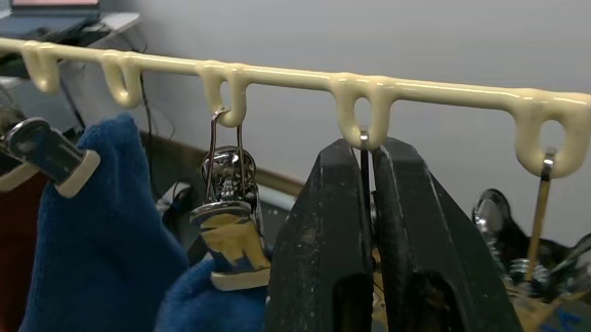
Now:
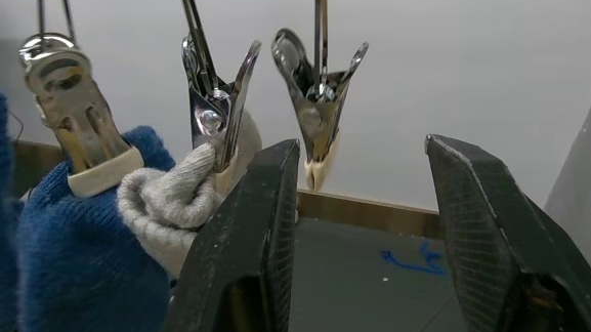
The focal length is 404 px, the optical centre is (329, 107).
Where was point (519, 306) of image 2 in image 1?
on the gripper
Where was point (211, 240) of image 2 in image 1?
on the gripper
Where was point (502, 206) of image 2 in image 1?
on the gripper
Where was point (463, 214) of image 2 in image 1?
on the gripper
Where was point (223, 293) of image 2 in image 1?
on the gripper
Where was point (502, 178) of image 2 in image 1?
on the gripper
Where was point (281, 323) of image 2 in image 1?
on the gripper
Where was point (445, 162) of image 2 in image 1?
on the gripper
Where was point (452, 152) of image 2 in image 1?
on the gripper
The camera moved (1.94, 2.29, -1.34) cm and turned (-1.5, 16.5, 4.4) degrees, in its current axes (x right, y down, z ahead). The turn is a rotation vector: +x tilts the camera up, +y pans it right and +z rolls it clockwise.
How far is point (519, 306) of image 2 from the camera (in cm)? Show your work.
Match in image 1: it moves with the camera, so can't triangulate
Depth by eye ≈ 6.3 cm
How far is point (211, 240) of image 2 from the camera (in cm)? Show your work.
Match in image 1: it moves with the camera, so can't triangulate
Depth by eye ≈ 6.8 cm
